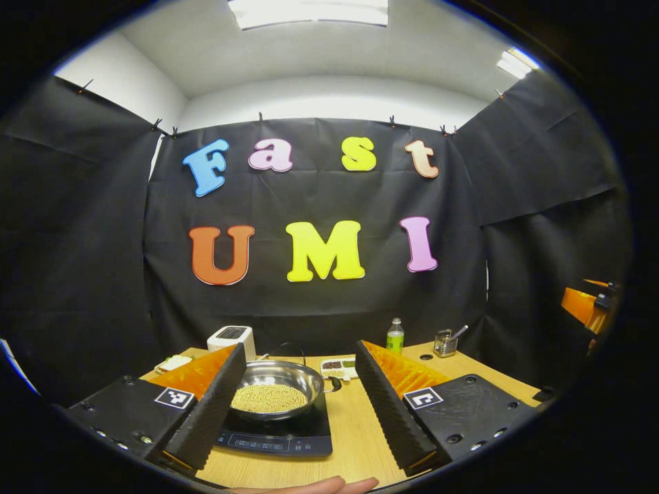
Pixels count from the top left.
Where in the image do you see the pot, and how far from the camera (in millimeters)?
(277, 390), 434 mm
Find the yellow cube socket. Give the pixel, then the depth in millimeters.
I don't see the yellow cube socket anywhere in the frame.
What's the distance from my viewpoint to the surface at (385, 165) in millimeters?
About 1074 mm
